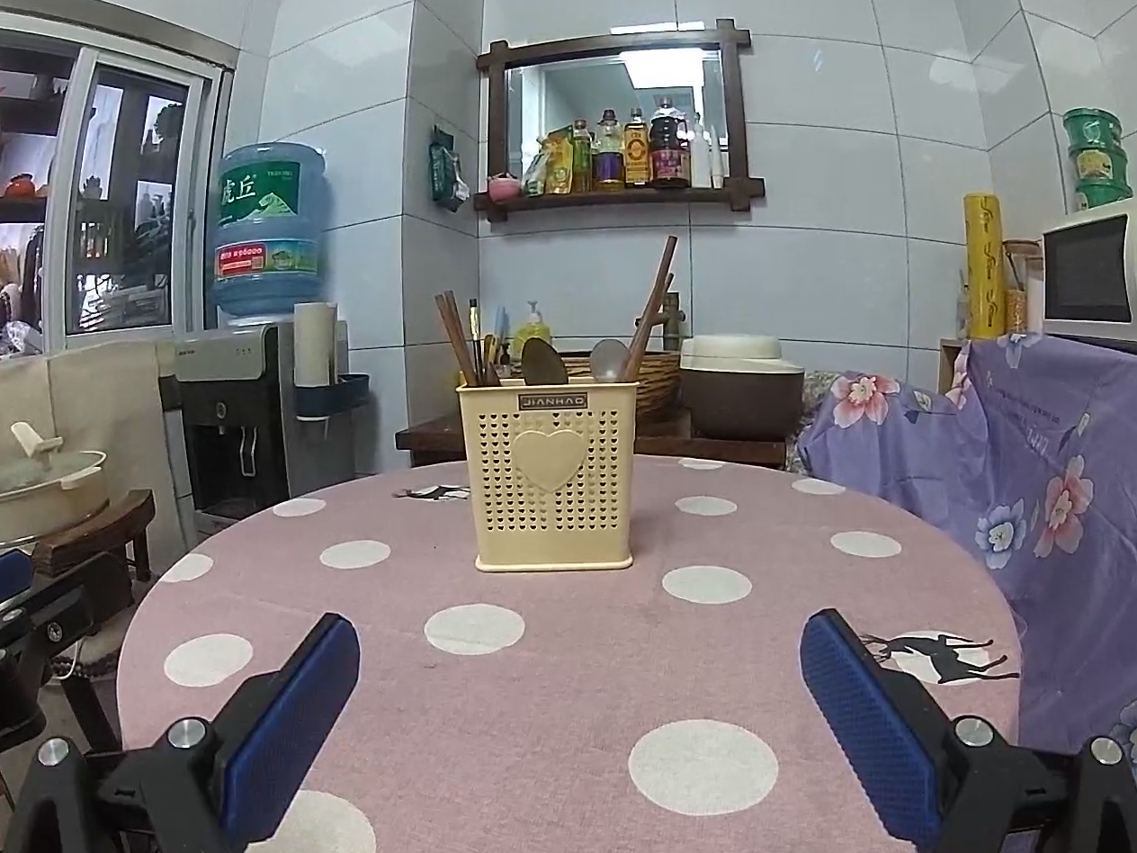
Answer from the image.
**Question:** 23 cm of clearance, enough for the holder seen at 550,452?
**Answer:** Yes.

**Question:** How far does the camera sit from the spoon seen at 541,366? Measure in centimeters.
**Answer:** Approx. 45 cm.

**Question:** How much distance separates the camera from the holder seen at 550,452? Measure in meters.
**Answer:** Approx. 0.43 m.

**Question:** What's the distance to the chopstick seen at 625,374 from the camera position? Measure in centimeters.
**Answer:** Approx. 46 cm.

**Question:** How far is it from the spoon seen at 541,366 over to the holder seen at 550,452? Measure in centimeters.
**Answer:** Approx. 7 cm.

